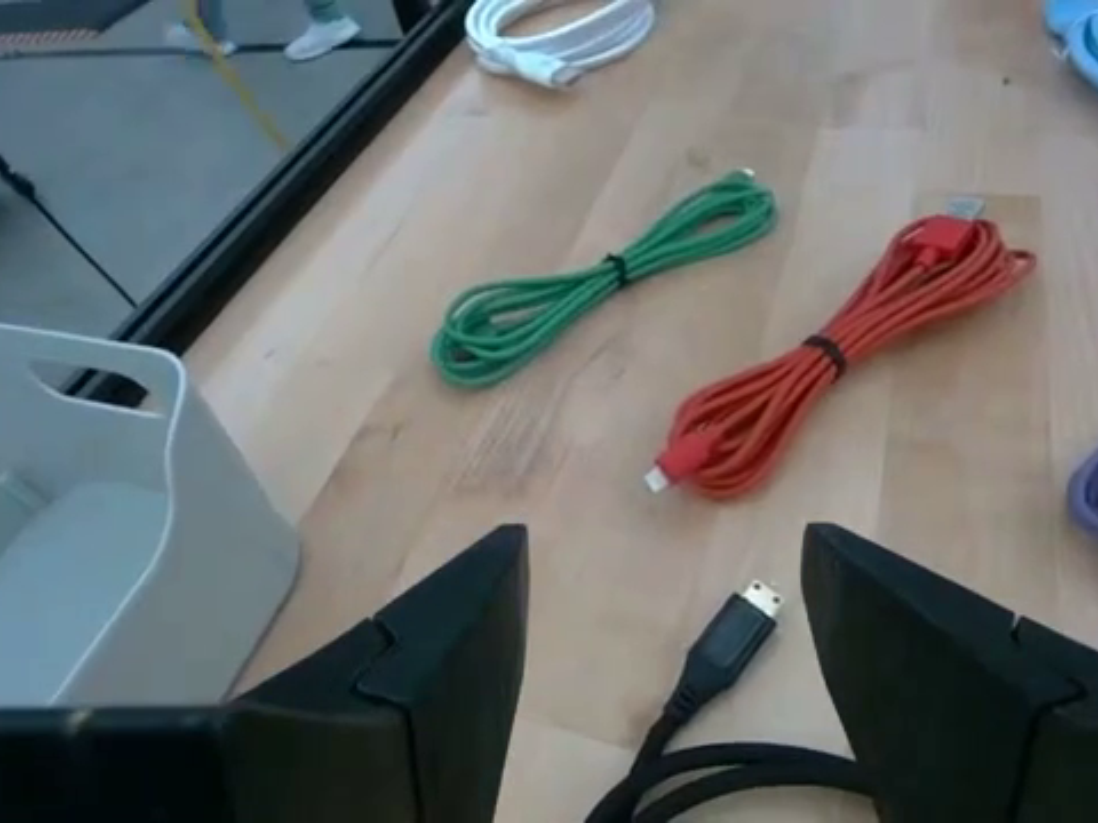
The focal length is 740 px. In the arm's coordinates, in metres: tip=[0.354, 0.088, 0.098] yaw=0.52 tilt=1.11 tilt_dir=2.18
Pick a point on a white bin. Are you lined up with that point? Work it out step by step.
White bin: at (76, 552)
Where the gripper would land if lowered vertically: (704, 767)
Gap right in the picture ≈ -0.222 m
Gap up in the picture ≈ 0.088 m
Picture right, in the arm's axes = (cos(yaw), sin(yaw)) = (cos(0.52), sin(0.52)) = (0.868, 0.497)
Picture up, in the arm's axes = (-sin(yaw), cos(yaw)) = (-0.497, 0.868)
Move = gap right × picture right + gap up × picture up = -0.222 × (0.868, 0.497) + 0.088 × (-0.497, 0.868) = (-0.236, -0.034) m
Goal = tip + move = (0.354, 0.088) + (-0.236, -0.034) = (0.118, 0.054) m
Length of the move = √((-0.236)² + (-0.034)²) = 0.238 m
Lined up (within 0.02 m)? 0.238 ≥ 0.02, so no
